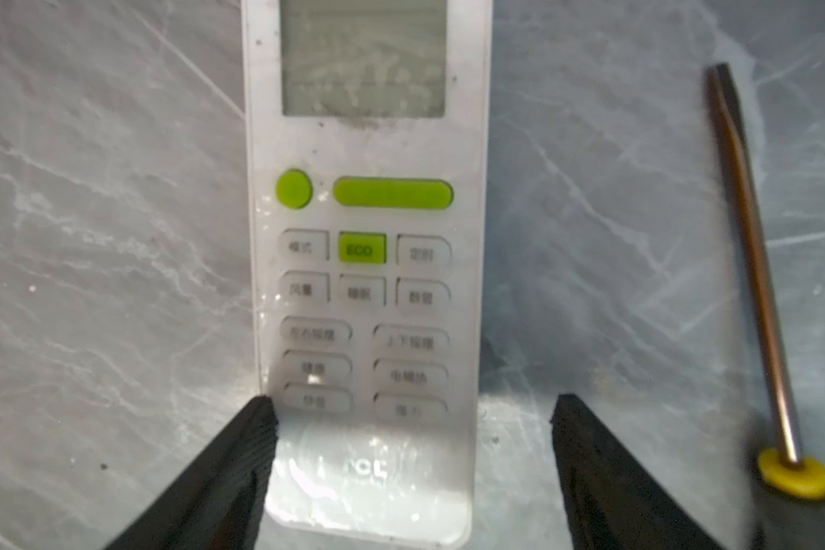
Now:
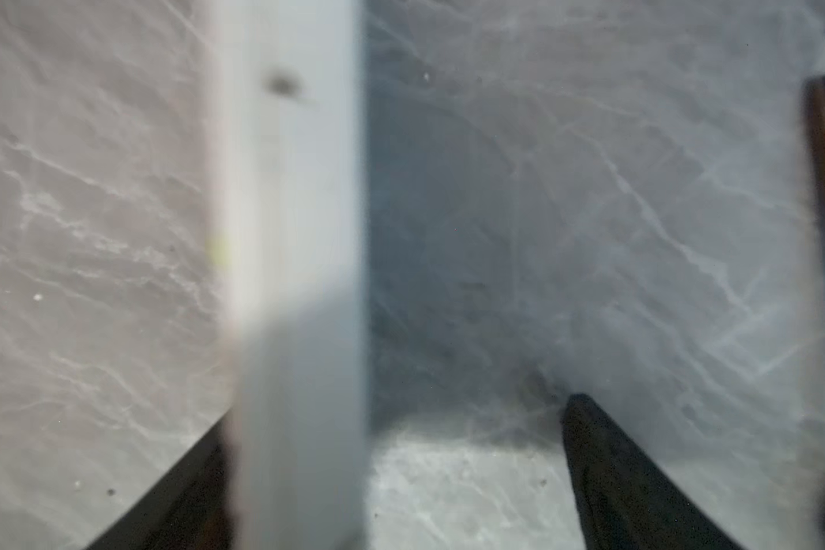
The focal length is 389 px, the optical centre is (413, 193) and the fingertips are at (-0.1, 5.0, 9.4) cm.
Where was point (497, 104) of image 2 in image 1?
[437, 99]
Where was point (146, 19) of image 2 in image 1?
[124, 34]
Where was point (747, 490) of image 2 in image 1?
[677, 438]
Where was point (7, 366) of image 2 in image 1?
[5, 353]
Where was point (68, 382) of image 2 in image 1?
[62, 366]
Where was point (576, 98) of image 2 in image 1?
[507, 91]
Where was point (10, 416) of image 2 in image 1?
[9, 399]
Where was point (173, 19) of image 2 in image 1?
[148, 33]
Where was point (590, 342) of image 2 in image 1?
[530, 309]
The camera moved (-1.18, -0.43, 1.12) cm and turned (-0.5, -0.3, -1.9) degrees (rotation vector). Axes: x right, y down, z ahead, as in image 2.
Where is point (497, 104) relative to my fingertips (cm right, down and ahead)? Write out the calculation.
In image 1: (437, 99)
Lens distortion: small
With the camera's turn undone = (437, 99) rotated by (0.5, 0.3, 1.9) degrees = (442, 96)
Disparity in x = 442 - 497 = -55 px
Pixels from centre = 442 - 413 = 29 px
Depth = (focal length * move right - pixels from centre * move ahead) / disparity = (389 * (-1.18) - 29 * 1.12) / (-55) = (-459.02 - 32.48) / (-55) = -491.5 / (-55) = 8.9 cm
Right of the camera ~ 1.9 cm
Down from the camera ~ -1.9 cm
Offset = (right, down, depth) - fingertips = (1.9, -1.9, 8.9) - (-0.1, 5.0, 9.4) = (2.0, -6.9, -0.5) cm
Between the fingers? no
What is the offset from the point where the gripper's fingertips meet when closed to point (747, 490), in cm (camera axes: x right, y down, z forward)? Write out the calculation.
In image 1: (677, 438)
Lens distortion: small
With the camera's turn undone = (677, 438) rotated by (0.5, 0.3, 1.9) degrees = (670, 443)
Disparity in x = 670 - 747 = -77 px
Pixels from centre = 670 - 413 = 257 px
Depth = (focal length * move right - pixels from centre * move ahead) / disparity = (389 * (-1.18) - 257 * 1.12) / (-77) = (-459.02 - 287.84) / (-77) = -746.86 / (-77) = 9.7 cm
Right of the camera ~ 8.3 cm
Down from the camera ~ 6.9 cm
Offset = (right, down, depth) - fingertips = (8.3, 6.9, 9.7) - (-0.1, 5.0, 9.4) = (8.4, 1.9, 0.3) cm
Between the fingers? no
